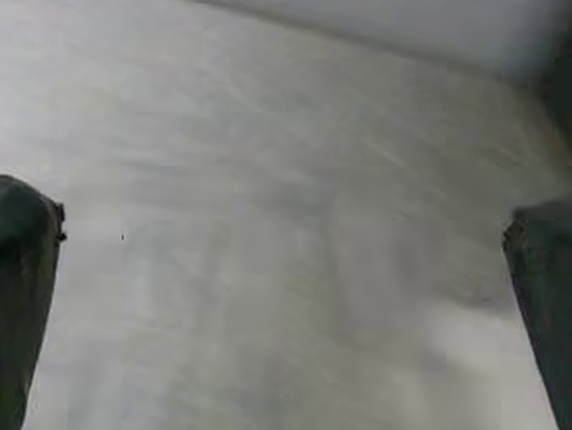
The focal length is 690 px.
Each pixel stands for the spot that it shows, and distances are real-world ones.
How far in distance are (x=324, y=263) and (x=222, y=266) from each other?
0.108 m

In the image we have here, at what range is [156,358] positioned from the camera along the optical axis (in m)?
0.541

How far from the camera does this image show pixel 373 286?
688 mm

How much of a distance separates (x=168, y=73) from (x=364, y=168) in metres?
0.293

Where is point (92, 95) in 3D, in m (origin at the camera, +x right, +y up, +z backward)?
(-0.238, 0.147, -0.823)

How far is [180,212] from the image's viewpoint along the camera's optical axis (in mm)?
697

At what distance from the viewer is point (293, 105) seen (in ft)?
3.052

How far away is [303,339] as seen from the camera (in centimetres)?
60.5

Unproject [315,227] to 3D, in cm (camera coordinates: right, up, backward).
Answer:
(3.1, -1.3, -74.0)

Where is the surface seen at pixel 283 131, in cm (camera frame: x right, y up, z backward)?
(-0.4, 10.7, -87.0)

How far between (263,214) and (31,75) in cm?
34.9

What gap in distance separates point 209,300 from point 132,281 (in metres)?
0.069

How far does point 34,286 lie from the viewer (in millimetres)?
85

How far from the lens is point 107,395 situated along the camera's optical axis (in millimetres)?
501

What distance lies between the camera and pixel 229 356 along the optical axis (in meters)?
0.565

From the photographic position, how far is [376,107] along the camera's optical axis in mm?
988
